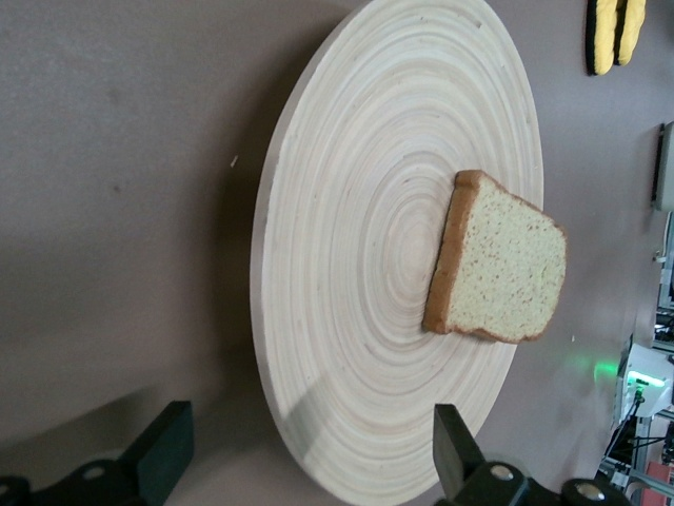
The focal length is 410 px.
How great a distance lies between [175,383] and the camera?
0.167 meters

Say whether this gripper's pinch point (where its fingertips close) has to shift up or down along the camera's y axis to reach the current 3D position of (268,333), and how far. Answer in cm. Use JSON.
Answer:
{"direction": "up", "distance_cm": 3.5}

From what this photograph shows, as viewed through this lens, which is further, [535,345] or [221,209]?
[535,345]

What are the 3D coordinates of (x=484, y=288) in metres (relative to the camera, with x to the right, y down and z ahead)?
(0.104, 0.022, 0.293)

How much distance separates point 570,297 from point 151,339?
0.635 m

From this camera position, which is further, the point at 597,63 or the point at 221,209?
the point at 597,63

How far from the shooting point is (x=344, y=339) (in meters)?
0.217

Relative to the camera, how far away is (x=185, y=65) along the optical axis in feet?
0.506

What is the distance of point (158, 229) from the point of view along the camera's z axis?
154 millimetres

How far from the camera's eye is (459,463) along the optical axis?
11.4 cm

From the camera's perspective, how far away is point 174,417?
0.136 metres

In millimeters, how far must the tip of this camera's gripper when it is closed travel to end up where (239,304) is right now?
59

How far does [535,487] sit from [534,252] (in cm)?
24.9

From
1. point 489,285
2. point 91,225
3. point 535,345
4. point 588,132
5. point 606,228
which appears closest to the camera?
point 91,225

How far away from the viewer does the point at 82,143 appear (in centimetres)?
13.3

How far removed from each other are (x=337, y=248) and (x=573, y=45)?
1.563 ft

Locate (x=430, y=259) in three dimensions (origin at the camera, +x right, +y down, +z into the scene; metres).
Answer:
(0.063, 0.002, 0.284)

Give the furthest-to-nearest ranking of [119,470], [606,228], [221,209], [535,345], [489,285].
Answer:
[606,228] → [535,345] → [489,285] → [221,209] → [119,470]

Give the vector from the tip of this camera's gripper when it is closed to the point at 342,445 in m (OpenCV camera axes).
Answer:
(0.012, 0.033, 0.042)

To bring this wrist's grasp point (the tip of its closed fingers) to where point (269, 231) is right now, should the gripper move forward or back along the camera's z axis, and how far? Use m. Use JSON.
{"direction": "back", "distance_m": 0.021}

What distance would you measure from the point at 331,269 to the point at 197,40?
0.112 m

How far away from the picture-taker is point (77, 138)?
0.432 feet

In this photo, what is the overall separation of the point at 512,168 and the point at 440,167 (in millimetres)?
85

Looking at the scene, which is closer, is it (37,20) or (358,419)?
(37,20)

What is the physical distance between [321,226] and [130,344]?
9.2 centimetres

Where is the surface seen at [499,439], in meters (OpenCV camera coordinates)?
(0.184, 0.210, 0.469)

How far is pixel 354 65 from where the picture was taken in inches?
6.85
